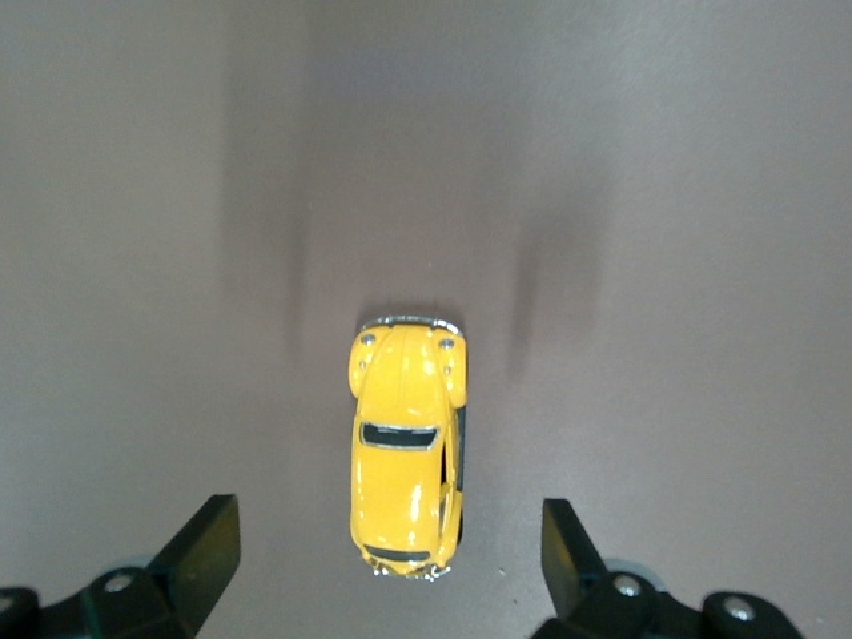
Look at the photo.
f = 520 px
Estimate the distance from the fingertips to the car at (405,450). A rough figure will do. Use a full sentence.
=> From the end effector fingertips to the car at (405,450) it is 3 centimeters.
